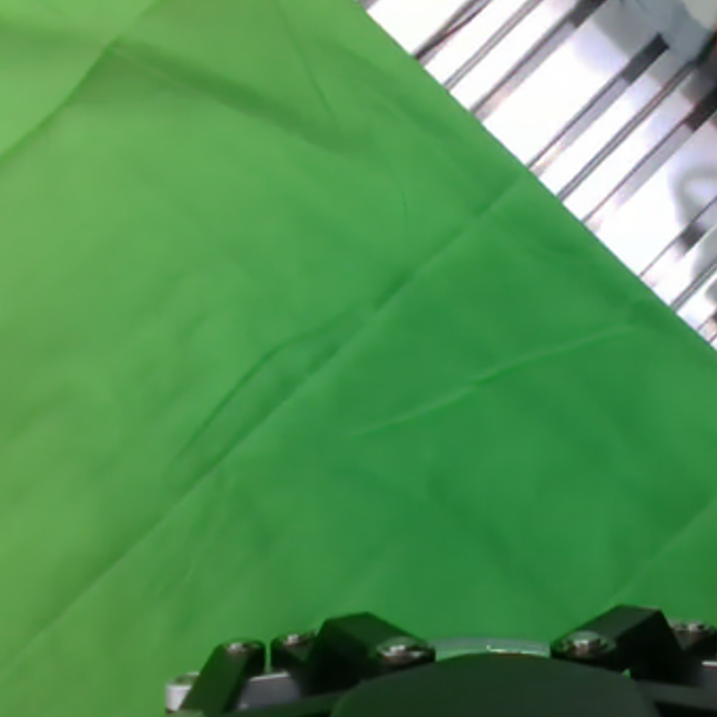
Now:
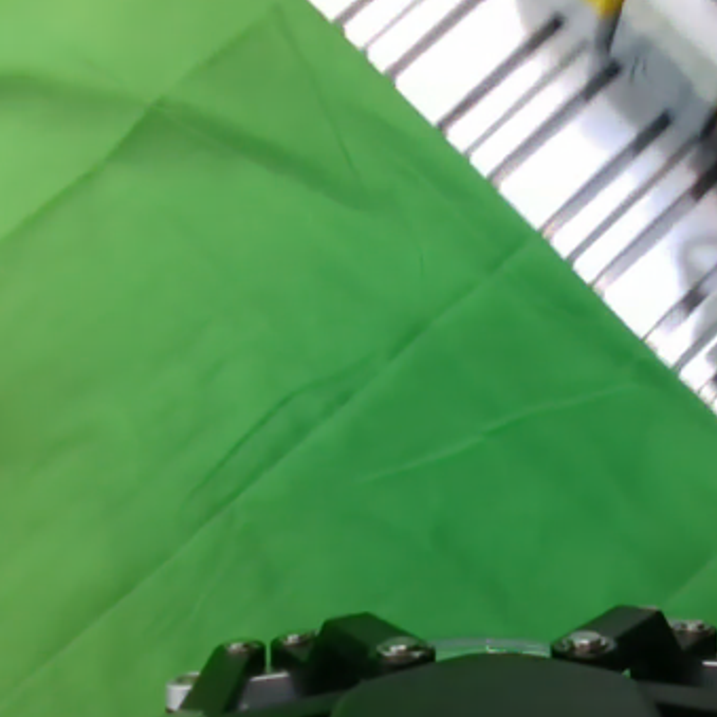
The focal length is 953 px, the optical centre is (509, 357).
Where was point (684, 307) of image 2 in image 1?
[682, 243]
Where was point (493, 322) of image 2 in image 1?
[483, 267]
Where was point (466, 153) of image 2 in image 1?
[448, 84]
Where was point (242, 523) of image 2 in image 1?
[232, 483]
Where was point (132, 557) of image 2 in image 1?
[122, 521]
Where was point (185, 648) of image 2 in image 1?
[182, 607]
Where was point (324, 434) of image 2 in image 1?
[312, 389]
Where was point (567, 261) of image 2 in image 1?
[560, 197]
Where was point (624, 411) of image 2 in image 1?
[621, 355]
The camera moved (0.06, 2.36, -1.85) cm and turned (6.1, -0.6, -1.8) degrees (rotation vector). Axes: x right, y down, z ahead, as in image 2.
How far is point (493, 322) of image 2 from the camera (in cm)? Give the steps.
Same point in image 1: (483, 267)
Lens distortion: small
Corrected for the turn = (483, 267) rotated by (-6.1, 0.6, 1.8) degrees = (494, 368)
Disparity in y = 368 - 322 = 46 px
Pixels from centre = 368 - 357 = 11 px
Depth = (focal length * move down - pixels from centre * move ahead) / disparity = (953 * 2.36 - 11 * (-1.85)) / 46 = (2249.08 - (-20.35)) / 46 = 2269.43 / 46 = 49.3 cm
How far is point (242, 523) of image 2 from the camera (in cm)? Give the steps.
Same point in image 1: (232, 483)
Lens distortion: small
Corrected for the turn = (232, 483) rotated by (-6.1, 0.6, 1.8) degrees = (232, 579)
Disparity in y = 579 - 523 = 56 px
Pixels from centre = 579 - 357 = 222 px
Depth = (focal length * move down - pixels from centre * move ahead) / disparity = (953 * 2.36 - 222 * (-1.85)) / 56 = (2249.08 - (-410.7)) / 56 = 2659.78 / 56 = 47.5 cm
